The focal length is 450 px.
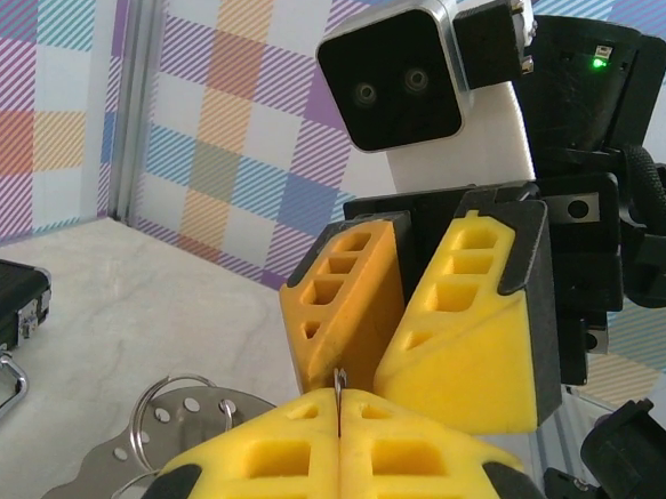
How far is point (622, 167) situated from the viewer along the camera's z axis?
0.198 meters

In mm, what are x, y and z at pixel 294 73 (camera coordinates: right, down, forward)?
(-59, -268, 681)

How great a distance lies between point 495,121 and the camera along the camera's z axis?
0.475 ft

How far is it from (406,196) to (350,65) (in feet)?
0.160

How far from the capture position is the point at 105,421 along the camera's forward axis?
38.6cm

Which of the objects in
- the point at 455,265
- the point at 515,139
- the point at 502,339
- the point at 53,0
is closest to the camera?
the point at 502,339

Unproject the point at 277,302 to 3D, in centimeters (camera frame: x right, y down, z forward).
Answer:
(-8.2, 7.7, 66.0)

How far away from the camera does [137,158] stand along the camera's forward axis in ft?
2.586

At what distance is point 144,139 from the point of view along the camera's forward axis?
784mm

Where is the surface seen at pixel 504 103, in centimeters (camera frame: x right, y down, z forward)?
(5.4, -4.6, 14.1)

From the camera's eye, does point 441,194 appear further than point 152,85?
No

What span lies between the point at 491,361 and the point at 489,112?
8.5 cm

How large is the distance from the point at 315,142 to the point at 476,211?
0.591 meters

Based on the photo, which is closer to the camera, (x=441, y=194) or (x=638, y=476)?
(x=441, y=194)

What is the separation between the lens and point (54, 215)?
2.304 ft

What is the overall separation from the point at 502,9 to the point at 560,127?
0.082 m

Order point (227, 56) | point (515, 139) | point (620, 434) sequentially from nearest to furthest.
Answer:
point (515, 139)
point (620, 434)
point (227, 56)

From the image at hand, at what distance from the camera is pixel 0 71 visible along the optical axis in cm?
55.1

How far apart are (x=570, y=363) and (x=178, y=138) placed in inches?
29.43

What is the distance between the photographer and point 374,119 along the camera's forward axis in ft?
0.512

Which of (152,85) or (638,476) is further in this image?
(152,85)

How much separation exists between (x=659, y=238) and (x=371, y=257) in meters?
0.151

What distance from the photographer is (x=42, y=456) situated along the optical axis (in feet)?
1.122
